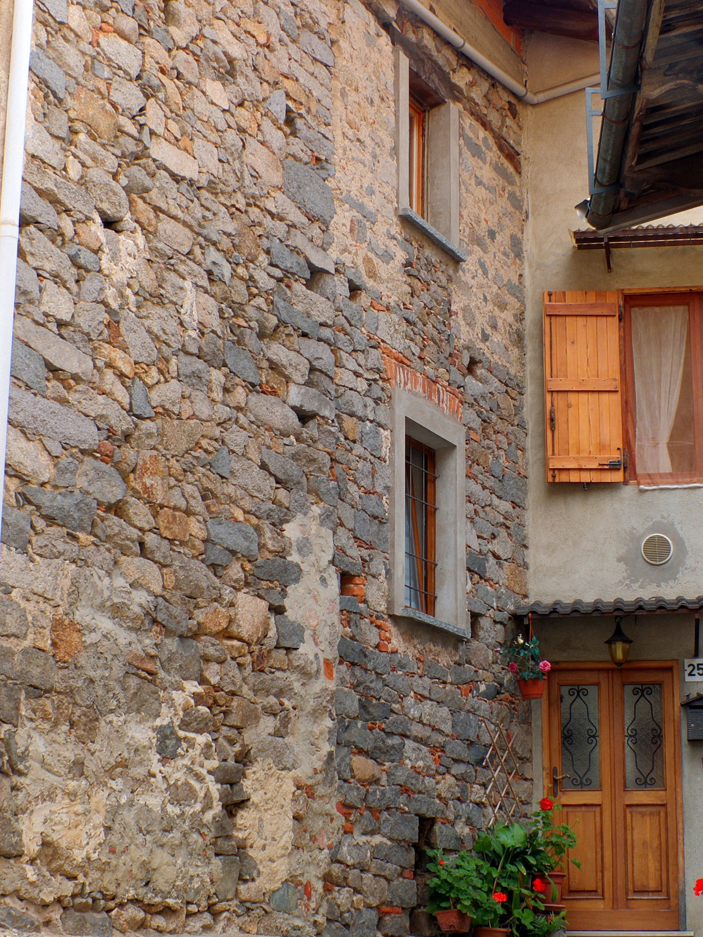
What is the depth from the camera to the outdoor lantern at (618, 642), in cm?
893.8
